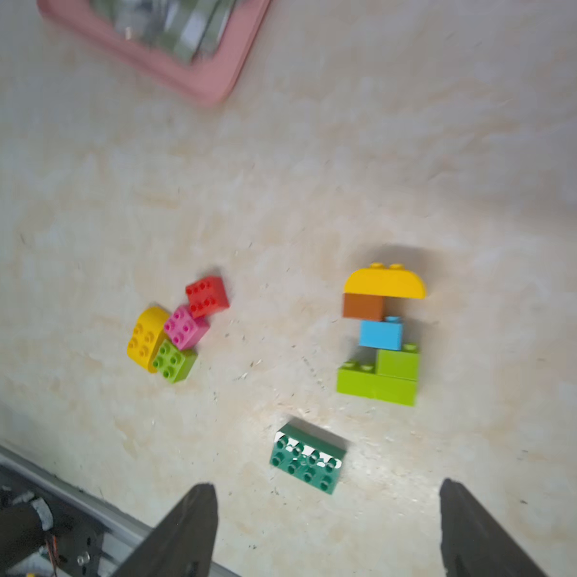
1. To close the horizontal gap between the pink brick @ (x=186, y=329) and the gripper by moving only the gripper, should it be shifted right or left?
left
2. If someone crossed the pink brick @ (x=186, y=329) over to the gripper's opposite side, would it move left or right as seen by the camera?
right
